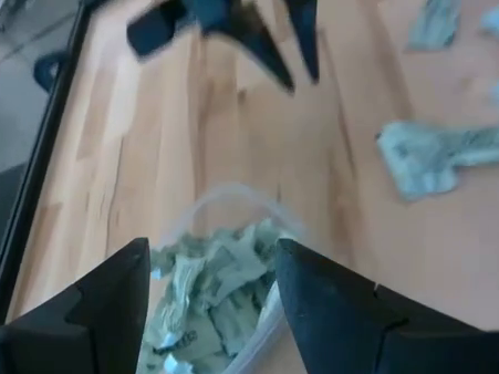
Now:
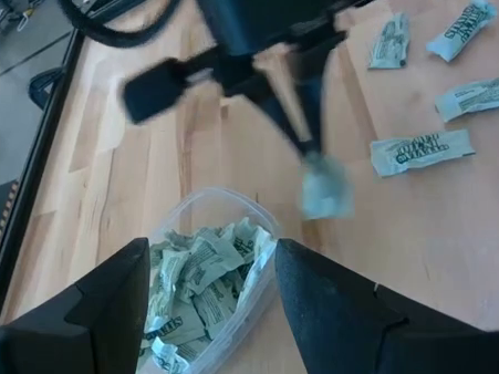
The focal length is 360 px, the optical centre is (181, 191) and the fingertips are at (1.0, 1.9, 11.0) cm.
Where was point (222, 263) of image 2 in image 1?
[242, 272]
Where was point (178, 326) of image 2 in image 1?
[193, 341]
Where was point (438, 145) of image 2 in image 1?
[493, 142]
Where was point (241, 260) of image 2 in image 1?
[263, 268]
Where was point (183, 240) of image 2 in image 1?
[197, 244]
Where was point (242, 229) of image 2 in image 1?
[264, 232]
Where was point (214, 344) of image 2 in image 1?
[233, 366]
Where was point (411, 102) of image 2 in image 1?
[460, 89]
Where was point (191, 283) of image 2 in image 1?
[208, 294]
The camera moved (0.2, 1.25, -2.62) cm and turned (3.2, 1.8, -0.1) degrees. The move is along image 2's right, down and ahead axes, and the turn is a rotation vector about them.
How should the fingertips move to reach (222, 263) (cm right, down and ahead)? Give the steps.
Match in image 1: (242, 272)
Lens distortion: small
Corrected for the turn = (242, 272) rotated by (-3.2, -1.8, 0.1) degrees = (231, 293)
Disparity in y = 293 − 263 = 30 px
Pixels from centre = 293 − 191 = 102 px
Depth = (focal length × move down − pixels from centre × move ahead) ÷ disparity = (360 × 1.25 − 102 × (-2.62)) ÷ 30 = (450 − (-267.24)) ÷ 30 = 717.24 ÷ 30 = 23.9 cm
Right of the camera = (x − centre x) × depth ÷ focal length = (222 − 181) × 23.9 ÷ 360 = 2.7 cm
Down from the camera = (y − centre y) × depth ÷ focal length = (263 − 191) × 23.9 ÷ 360 = 4.8 cm
From the fingertips = (right, down, depth) − fingertips = (2.7, 4.8, 23.9) − (1.0, 1.9, 11.0) = (1.7, 2.9, 12.9) cm
Would the fingertips close on that exact spot? no
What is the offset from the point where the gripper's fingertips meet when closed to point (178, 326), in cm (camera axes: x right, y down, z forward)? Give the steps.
Match in image 1: (193, 341)
Lens distortion: small
Corrected for the turn = (193, 341) rotated by (-3.2, -1.8, 0.1) degrees = (182, 365)
Disparity in y = 365 − 326 = 39 px
Pixels from centre = 365 − 191 = 174 px
Depth = (focal length × move down − pixels from centre × move ahead) ÷ disparity = (360 × 1.25 − 174 × (-2.62)) ÷ 39 = (450 − (-455.88)) ÷ 39 = 905.88 ÷ 39 = 23.2 cm
Right of the camera = (x − centre x) × depth ÷ focal length = (178 − 181) × 23.2 ÷ 360 = -0.2 cm
Down from the camera = (y − centre y) × depth ÷ focal length = (326 − 191) × 23.2 ÷ 360 = 8.7 cm
From the fingertips = (right, down, depth) − fingertips = (-0.2, 8.7, 23.2) − (1.0, 1.9, 11.0) = (-1.2, 6.8, 12.2) cm
Would the fingertips close on that exact spot? no
